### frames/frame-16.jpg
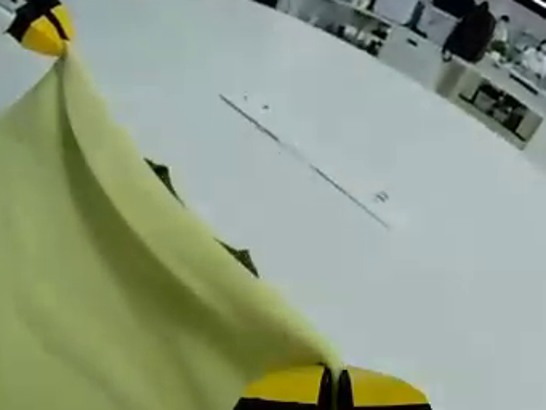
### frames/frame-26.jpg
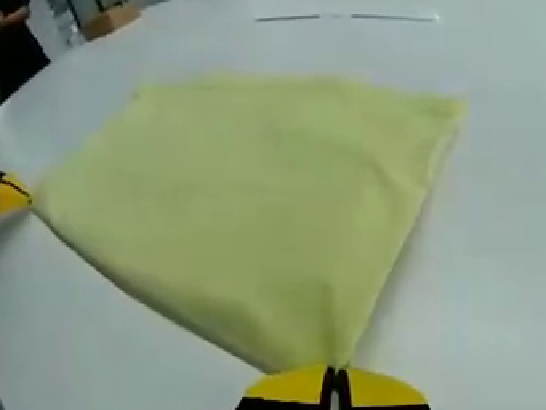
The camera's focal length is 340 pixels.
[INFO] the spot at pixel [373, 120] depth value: 217 mm
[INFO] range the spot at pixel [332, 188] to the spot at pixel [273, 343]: 87 mm
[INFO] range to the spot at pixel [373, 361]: 113 mm
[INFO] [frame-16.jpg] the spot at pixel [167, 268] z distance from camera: 154 mm
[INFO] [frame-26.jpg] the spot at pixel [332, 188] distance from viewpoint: 177 mm
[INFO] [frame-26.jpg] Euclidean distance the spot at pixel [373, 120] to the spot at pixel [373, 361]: 159 mm
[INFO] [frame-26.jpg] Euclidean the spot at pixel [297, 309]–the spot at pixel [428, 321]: 53 mm
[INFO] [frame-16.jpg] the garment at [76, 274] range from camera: 174 mm
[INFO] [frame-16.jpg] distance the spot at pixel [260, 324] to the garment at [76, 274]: 120 mm
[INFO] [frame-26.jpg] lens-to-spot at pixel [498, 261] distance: 123 mm
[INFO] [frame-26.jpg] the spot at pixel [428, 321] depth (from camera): 116 mm
